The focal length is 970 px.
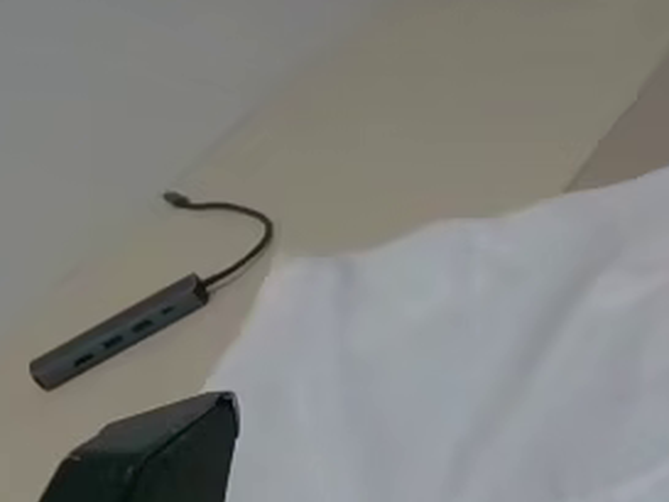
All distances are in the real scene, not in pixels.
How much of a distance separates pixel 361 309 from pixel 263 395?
68 millimetres

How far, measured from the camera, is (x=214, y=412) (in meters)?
0.10

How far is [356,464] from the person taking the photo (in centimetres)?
40.1

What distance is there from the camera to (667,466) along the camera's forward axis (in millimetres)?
309

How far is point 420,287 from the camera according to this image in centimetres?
48.8

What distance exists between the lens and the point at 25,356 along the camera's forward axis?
0.67 metres

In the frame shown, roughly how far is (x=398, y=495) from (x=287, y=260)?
24.4cm

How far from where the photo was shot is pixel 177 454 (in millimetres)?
86

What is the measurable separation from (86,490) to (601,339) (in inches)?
13.01

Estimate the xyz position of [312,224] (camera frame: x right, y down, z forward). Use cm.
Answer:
(-1.4, -1.6, 64.1)

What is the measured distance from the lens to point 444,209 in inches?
22.44

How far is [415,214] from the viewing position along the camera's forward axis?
1.906 ft

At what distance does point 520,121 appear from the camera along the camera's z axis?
62.3 centimetres

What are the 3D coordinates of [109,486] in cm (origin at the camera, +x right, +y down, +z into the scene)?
(-1.7, 1.8, 7.5)

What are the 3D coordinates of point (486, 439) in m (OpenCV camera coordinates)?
(0.059, 0.074, 0.370)
